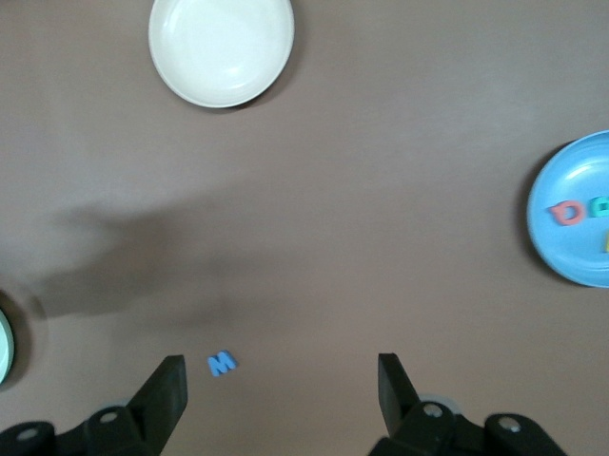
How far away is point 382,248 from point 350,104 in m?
0.20

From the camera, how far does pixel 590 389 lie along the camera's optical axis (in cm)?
50.3

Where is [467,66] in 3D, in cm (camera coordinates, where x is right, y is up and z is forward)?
(21.1, 21.5, 47.9)

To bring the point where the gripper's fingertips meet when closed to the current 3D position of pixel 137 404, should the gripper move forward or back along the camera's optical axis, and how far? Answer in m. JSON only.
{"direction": "back", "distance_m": 0.048}

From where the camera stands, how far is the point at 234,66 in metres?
0.51

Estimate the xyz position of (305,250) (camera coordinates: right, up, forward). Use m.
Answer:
(-0.001, -0.030, 0.531)

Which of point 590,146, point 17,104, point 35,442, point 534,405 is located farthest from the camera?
point 17,104

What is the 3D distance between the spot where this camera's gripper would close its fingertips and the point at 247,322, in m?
0.41

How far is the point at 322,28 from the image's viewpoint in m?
0.50

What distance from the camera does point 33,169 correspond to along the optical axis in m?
0.57

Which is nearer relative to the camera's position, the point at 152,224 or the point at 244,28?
the point at 244,28

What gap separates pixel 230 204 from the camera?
0.54 m

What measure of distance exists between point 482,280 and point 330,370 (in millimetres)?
254

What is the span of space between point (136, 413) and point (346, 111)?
0.46 meters

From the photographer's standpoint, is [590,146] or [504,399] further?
[504,399]

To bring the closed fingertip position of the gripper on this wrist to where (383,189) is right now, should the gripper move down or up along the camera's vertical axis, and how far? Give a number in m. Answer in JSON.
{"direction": "up", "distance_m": 0.115}

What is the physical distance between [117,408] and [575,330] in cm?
57.8

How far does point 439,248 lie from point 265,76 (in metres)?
0.33

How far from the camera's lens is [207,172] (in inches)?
21.16

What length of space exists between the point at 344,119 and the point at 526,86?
0.778 ft

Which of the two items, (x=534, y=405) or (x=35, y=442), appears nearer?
(x=35, y=442)

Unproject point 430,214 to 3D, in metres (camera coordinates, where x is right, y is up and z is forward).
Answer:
(0.170, 0.021, 0.504)

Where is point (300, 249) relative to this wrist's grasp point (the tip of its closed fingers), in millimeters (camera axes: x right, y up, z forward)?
(2, 31, 369)

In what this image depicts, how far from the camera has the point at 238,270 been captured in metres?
0.55

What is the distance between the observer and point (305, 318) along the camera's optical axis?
54.2cm

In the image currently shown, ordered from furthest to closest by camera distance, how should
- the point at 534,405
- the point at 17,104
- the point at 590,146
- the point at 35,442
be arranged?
1. the point at 17,104
2. the point at 534,405
3. the point at 590,146
4. the point at 35,442

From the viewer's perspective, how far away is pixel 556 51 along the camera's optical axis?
0.46 m
